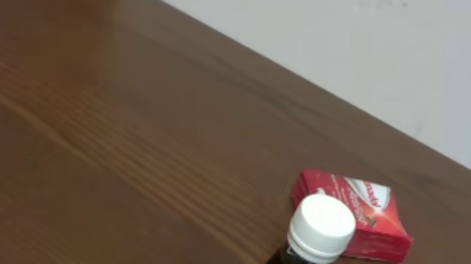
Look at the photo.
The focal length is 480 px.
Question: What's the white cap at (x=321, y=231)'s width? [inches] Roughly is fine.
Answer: 1 inch.

